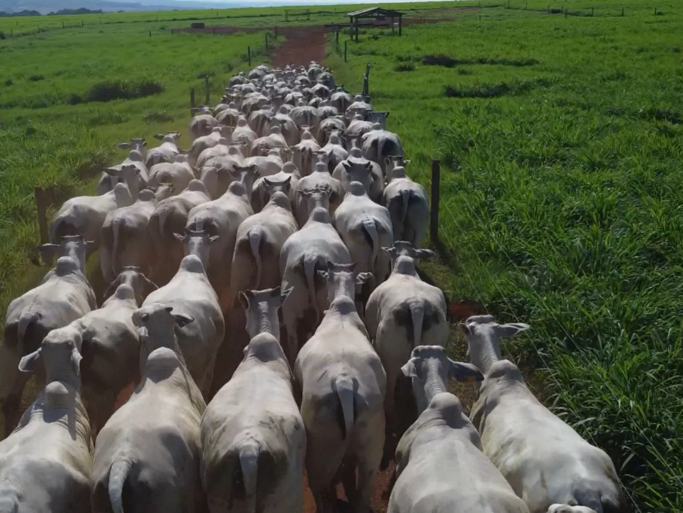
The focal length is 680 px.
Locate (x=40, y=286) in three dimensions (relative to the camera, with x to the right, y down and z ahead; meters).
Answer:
(-2.90, 0.29, 6.43)

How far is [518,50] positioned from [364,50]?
23.8ft

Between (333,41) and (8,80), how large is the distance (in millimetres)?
18265

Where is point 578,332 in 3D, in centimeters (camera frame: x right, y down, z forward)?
(225, 72, 661)

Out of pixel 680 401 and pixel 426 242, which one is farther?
pixel 426 242

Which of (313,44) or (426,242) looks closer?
(426,242)

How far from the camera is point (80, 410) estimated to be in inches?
192

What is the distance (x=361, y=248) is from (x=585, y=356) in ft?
8.52

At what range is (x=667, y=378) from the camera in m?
5.69

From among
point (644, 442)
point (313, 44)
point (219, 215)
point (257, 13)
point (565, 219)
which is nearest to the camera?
point (644, 442)

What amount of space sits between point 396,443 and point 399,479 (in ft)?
6.13

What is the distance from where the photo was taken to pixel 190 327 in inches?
233

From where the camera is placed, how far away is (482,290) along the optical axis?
26.4ft

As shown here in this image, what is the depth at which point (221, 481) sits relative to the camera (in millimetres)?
4080

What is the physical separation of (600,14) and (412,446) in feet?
171

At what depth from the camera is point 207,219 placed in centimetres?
789

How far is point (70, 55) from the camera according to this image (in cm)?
3619

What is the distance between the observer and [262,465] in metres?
4.03

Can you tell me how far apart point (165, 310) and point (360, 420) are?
1833 millimetres

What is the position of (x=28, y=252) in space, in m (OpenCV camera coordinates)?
(-4.47, -0.05, 9.51)

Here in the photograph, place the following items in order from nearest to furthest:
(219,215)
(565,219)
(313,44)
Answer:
(219,215)
(565,219)
(313,44)

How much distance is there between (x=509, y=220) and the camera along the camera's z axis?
31.7 ft

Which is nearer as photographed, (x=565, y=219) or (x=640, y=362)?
(x=640, y=362)
